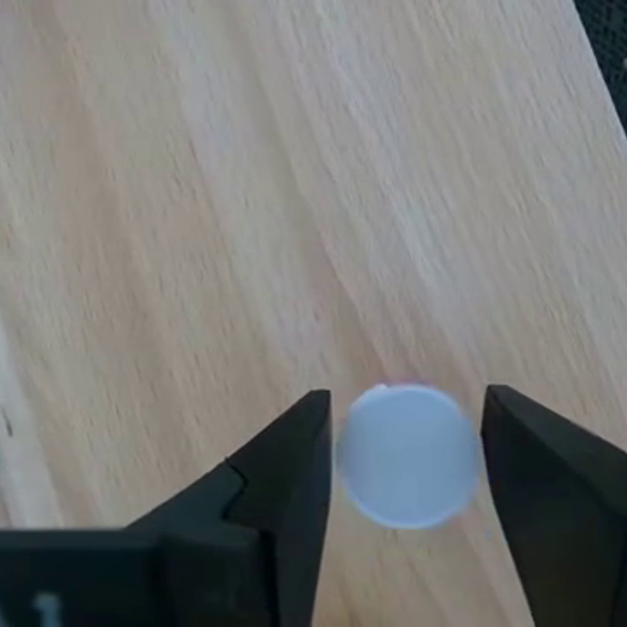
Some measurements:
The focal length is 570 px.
L/R offset to the white cap: 0.2 cm to the left.
